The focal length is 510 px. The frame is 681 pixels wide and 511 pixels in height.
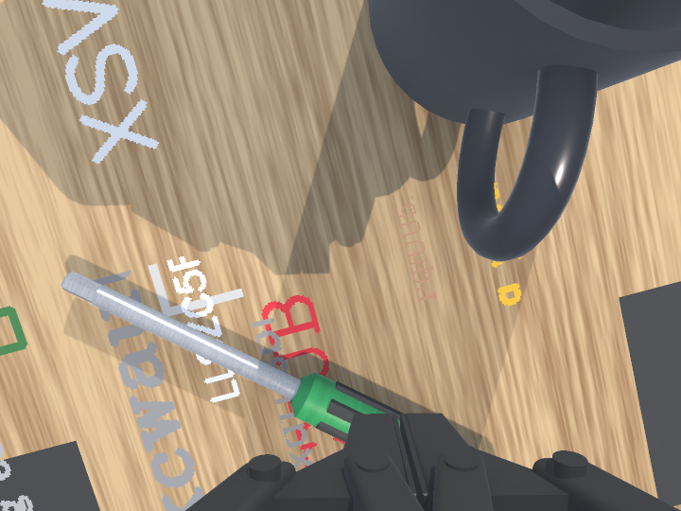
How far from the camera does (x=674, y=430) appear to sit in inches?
6.79

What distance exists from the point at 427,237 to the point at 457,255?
0.011 metres

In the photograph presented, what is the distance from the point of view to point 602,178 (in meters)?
0.161

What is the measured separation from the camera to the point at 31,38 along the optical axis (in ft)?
0.497

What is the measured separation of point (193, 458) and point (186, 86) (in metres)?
0.119

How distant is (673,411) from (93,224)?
0.199 metres

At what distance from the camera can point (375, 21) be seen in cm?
14.4

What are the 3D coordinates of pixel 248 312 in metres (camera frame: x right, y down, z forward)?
(-0.029, 0.018, 0.163)

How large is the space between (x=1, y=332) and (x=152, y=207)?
63mm

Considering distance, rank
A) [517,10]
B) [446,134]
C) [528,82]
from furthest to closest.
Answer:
1. [446,134]
2. [528,82]
3. [517,10]

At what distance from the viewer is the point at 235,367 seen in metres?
0.154

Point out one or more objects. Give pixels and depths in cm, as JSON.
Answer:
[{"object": "mug", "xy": [499, 82], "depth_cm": 10.7}, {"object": "screwdriver", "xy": [305, 394], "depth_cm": 15.2}]

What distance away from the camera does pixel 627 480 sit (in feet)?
0.571

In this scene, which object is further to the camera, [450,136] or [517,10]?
[450,136]

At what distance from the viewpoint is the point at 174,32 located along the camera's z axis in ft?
0.500

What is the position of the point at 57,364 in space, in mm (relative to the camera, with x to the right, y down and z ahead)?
(-91, 35, 163)

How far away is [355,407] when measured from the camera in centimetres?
15.4
